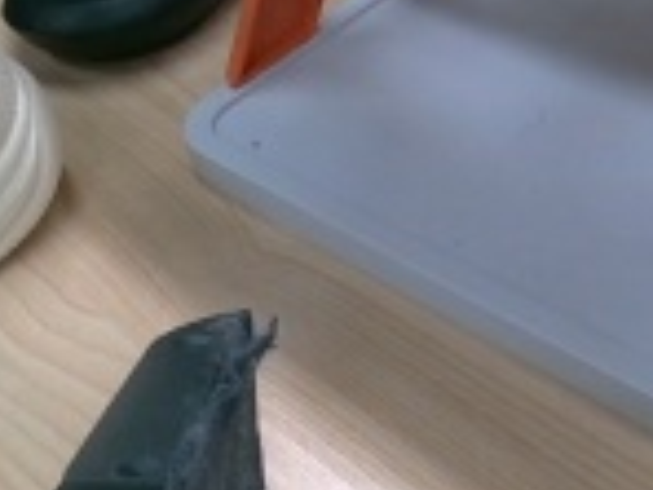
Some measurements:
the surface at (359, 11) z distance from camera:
36 centimetres
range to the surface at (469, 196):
28 centimetres
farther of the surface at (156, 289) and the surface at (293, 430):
the surface at (156, 289)
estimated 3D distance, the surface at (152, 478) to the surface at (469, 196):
22 centimetres
